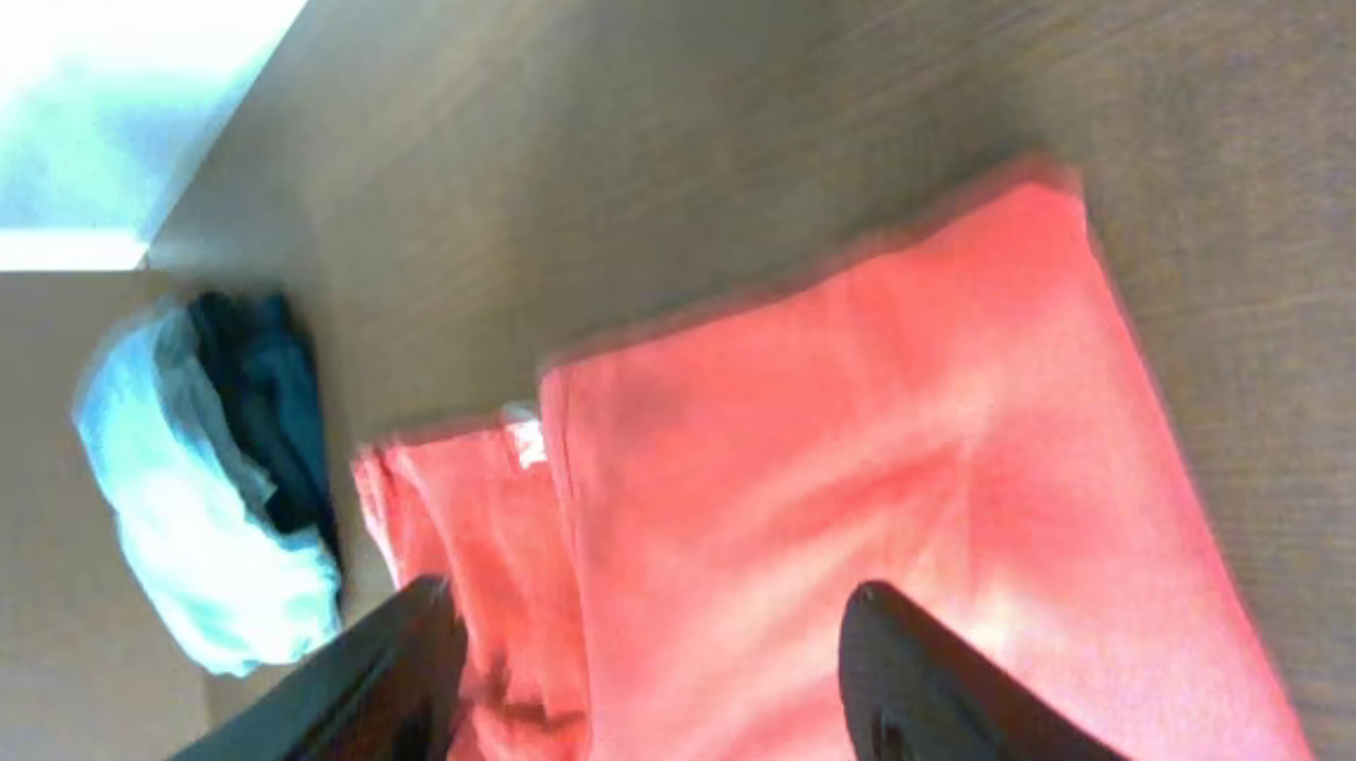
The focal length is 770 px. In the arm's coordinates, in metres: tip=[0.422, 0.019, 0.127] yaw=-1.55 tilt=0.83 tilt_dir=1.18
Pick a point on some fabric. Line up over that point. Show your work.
Fabric: at (894, 428)
Where the gripper would land: (1039, 425)
Gap right in the image ≈ -0.040 m
Gap up in the image ≈ -0.008 m
Image right, in the arm's axes = (cos(yaw), sin(yaw)) = (cos(-1.55), sin(-1.55)) = (0.021, -1.000)
Image up, in the arm's axes = (-sin(yaw), cos(yaw)) = (1.000, 0.021)
Move = gap right × image right + gap up × image up = -0.040 × (0.021, -1.000) + (-0.008) × (1.000, 0.021) = (-0.009, 0.040) m
New position = tip + move = (0.422, 0.019) + (-0.009, 0.040) = (0.413, 0.059) m
Length of the move = √((-0.009)² + 0.040²) = 0.041 m
Lined up before moving (within 0.02 m)? 0.041 ≥ 0.02, so no
